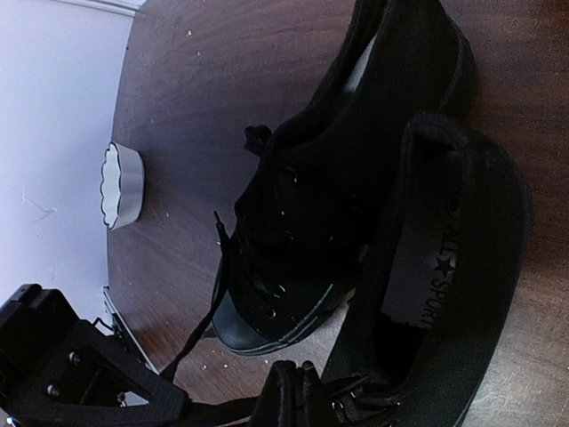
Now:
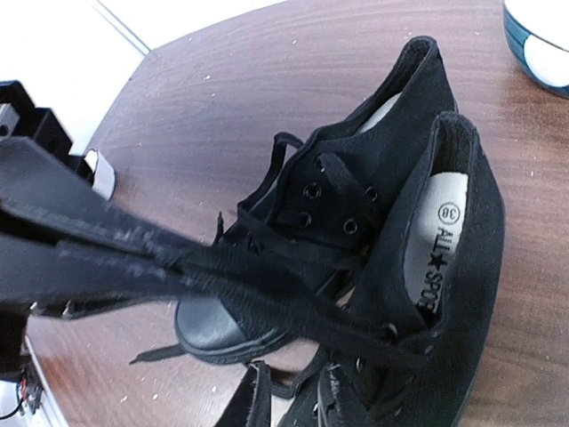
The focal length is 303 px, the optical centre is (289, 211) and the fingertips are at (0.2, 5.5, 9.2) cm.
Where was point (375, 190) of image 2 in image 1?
[356, 198]
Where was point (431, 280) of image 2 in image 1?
[437, 288]
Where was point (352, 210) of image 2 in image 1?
[331, 227]
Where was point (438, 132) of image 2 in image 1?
[413, 146]
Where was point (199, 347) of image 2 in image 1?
[233, 346]
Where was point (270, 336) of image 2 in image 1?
[288, 337]
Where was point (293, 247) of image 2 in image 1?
[282, 269]
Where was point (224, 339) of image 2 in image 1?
[251, 341]
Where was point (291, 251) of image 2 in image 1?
[281, 272]
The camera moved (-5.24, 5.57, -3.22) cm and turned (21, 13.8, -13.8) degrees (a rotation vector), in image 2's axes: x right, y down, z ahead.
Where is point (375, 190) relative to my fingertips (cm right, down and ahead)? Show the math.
Same point in image 1: (356, 198)
Lens distortion: small
With the camera's turn undone = (356, 198) rotated by (-21, -13.8, 13.8) degrees = (271, 319)
Shift in y = 319 - 190 = 129 px
Pixels from centre = 319 - 211 = 108 px
Depth = (focal length * move down - pixels from centre * move ahead) / shift = (303 * 5.57 - 108 * (-3.22)) / 129 = (1687.71 - (-347.76)) / 129 = 2035.47 / 129 = 15.8 cm
Right of the camera ≈ 4.7 cm
Down from the camera ≈ -1.1 cm
Offset = (right, down, depth) - fingertips = (4.7, -1.1, 15.8) - (0.2, 5.5, 9.2) = (4.5, -6.6, 6.6) cm
Between the fingers? no
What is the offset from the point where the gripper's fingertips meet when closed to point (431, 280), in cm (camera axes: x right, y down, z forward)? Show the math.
Same point in image 1: (437, 288)
Lens distortion: large, but it has little effect on this depth
With the camera's turn undone = (437, 288) rotated by (-21, -13.8, 13.8) degrees = (336, 442)
Shift in y = 442 - 280 = 162 px
Pixels from centre = 442 - 211 = 231 px
Depth = (focal length * move down - pixels from centre * move ahead) / shift = (303 * 5.57 - 231 * (-3.22)) / 162 = (1687.71 - (-743.82)) / 162 = 2431.53 / 162 = 15.0 cm
Right of the camera ≈ 7.8 cm
Down from the camera ≈ 3.8 cm
Offset = (right, down, depth) - fingertips = (7.8, 3.8, 15.0) - (0.2, 5.5, 9.2) = (7.6, -1.7, 5.8) cm
Between the fingers? no
